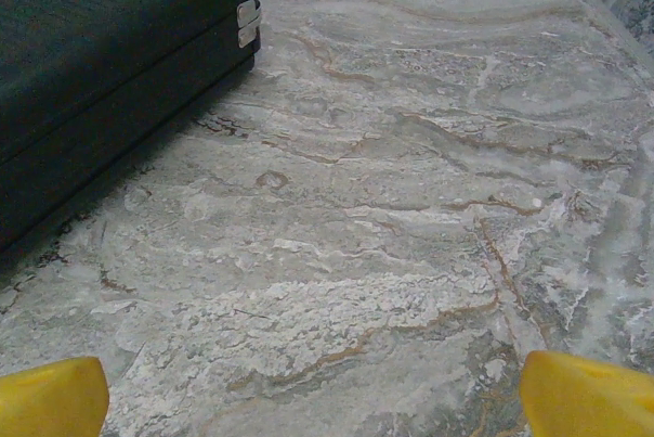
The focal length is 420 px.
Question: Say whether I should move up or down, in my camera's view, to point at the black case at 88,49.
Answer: up

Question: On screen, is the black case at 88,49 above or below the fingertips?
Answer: above

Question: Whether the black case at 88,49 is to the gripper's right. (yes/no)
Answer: no

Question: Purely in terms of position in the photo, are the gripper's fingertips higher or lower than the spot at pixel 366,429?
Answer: higher

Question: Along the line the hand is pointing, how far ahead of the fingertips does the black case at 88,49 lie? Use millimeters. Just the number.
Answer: 92

